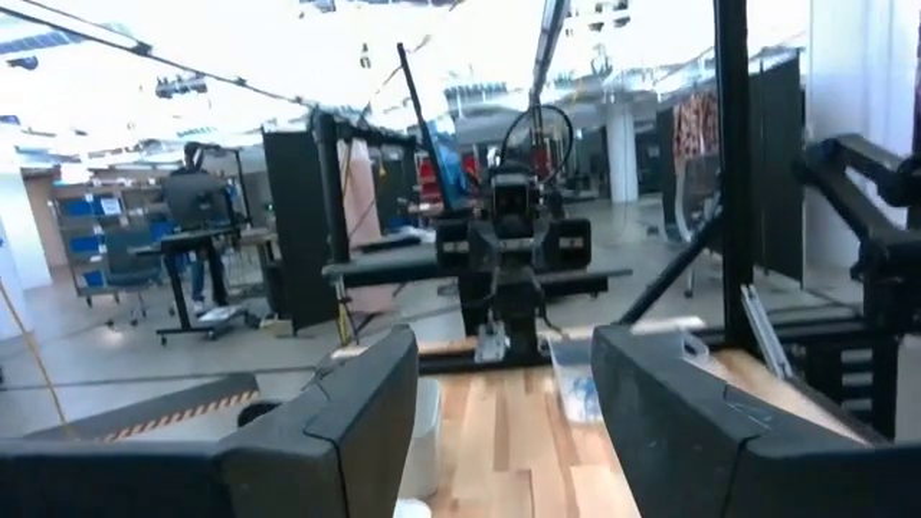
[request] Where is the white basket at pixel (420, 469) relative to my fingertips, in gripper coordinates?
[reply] Left 5.8 cm / down 32.3 cm / forward 29.7 cm.
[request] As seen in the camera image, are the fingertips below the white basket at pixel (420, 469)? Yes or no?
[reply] No.
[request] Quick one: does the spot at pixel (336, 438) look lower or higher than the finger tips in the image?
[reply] Lower.
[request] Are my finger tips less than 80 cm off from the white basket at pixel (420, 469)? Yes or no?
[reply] Yes.
